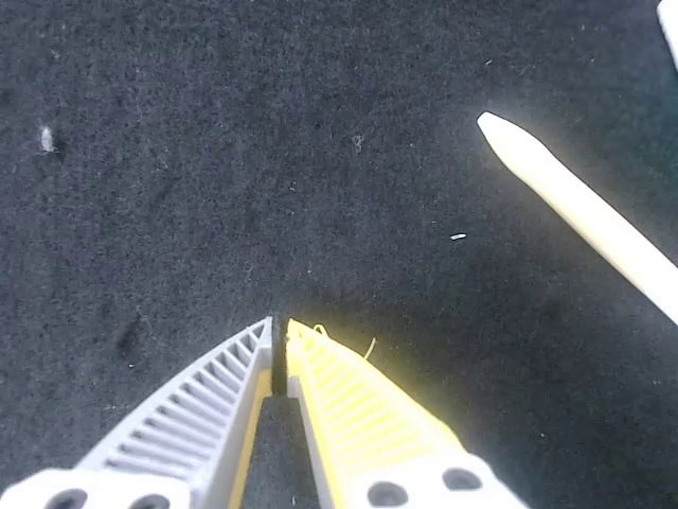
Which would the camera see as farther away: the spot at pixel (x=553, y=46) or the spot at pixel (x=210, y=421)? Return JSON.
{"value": "spot at pixel (x=553, y=46)"}
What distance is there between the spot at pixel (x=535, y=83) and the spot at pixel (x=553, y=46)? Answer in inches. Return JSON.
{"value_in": 0.6}
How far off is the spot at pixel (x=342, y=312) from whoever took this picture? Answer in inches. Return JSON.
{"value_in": 6.1}
